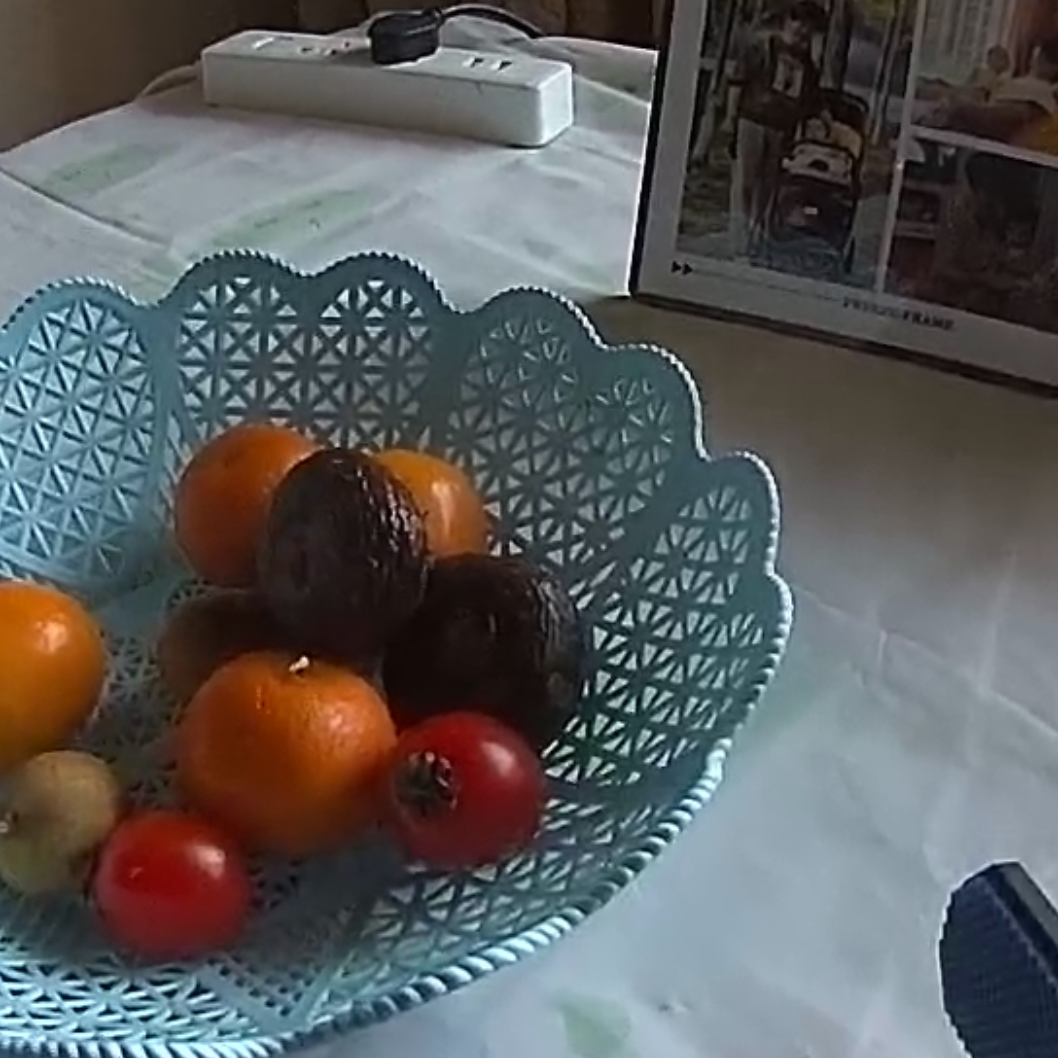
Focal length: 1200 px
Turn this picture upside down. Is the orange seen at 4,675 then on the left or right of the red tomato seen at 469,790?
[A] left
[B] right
B
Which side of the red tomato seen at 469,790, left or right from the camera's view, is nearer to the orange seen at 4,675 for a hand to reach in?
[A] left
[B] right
A
